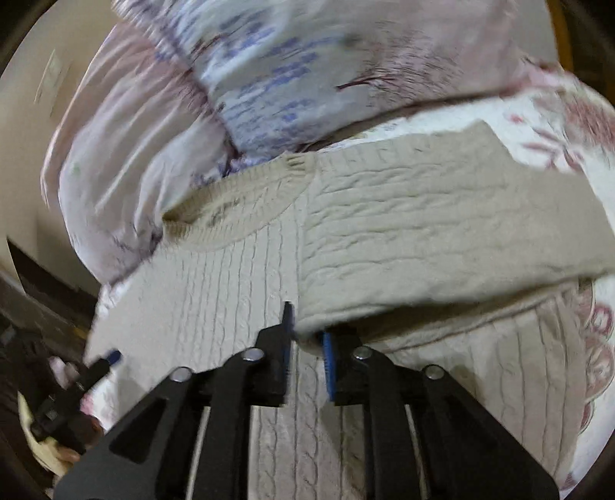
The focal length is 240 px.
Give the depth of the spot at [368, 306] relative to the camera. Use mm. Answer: 92 mm
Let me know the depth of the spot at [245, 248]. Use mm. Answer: 209 mm
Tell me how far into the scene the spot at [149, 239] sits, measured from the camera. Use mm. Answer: 330 mm
